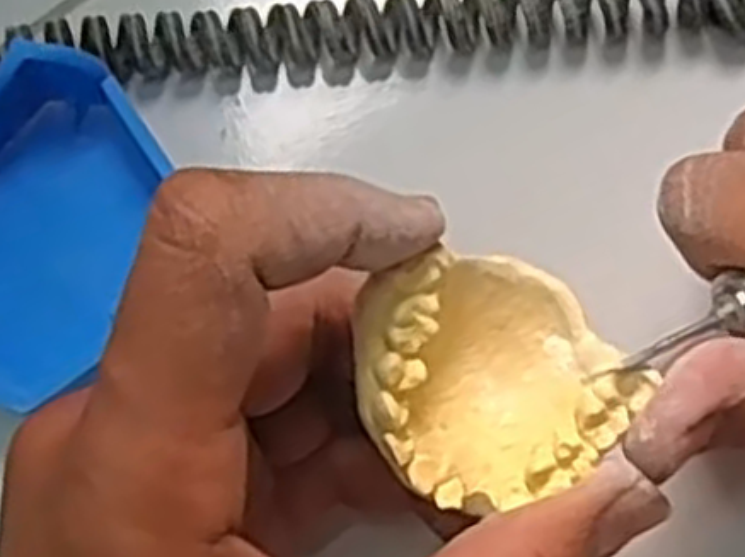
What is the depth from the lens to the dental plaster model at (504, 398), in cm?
22.9
